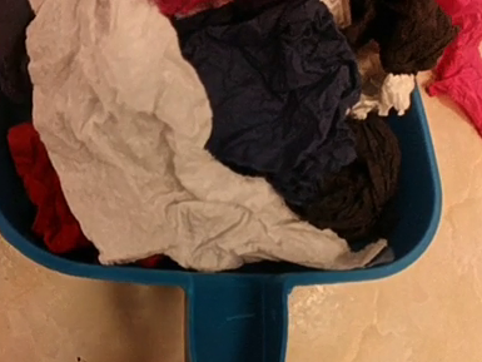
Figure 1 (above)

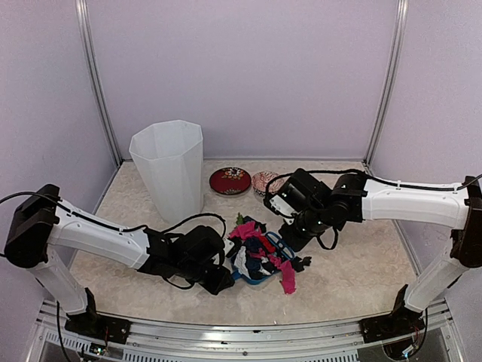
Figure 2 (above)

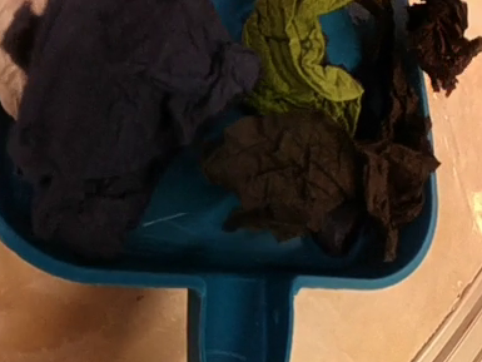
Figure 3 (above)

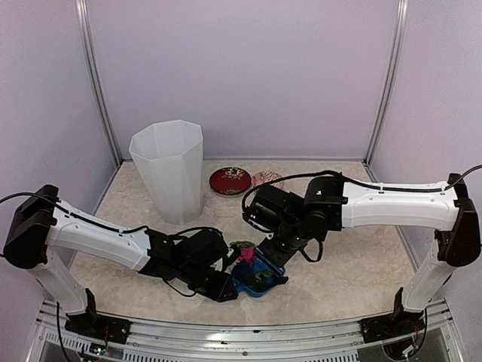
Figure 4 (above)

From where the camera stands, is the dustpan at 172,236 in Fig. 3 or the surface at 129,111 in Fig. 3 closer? Of the dustpan at 172,236 in Fig. 3 and the surface at 129,111 in Fig. 3, the one in front from the camera's view is the surface at 129,111 in Fig. 3.
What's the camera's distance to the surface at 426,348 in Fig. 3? Looking through the camera, the surface at 426,348 in Fig. 3 is about 17.0 centimetres away.
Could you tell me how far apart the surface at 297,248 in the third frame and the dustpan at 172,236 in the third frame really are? In the real scene, the surface at 297,248 in the third frame and the dustpan at 172,236 in the third frame are separated by 3.1 centimetres, point to point.
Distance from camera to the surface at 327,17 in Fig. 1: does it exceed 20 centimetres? nope
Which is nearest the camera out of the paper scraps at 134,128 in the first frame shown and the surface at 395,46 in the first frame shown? Between the surface at 395,46 in the first frame shown and the paper scraps at 134,128 in the first frame shown, the nearer to the camera turns out to be the paper scraps at 134,128 in the first frame shown.
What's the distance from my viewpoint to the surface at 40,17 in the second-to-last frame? Relative to the camera, the surface at 40,17 in the second-to-last frame sits at a depth of 7.0 centimetres.
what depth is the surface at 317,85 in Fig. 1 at Along the camera's viewing axis, the surface at 317,85 in Fig. 1 is 9.5 centimetres out.
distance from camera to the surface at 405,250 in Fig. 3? The camera sees the surface at 405,250 in Fig. 3 at a depth of 10.3 centimetres.
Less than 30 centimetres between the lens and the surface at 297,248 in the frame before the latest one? yep
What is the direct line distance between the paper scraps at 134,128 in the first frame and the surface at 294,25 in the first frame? A straight line from the paper scraps at 134,128 in the first frame to the surface at 294,25 in the first frame would be 4.3 centimetres long.
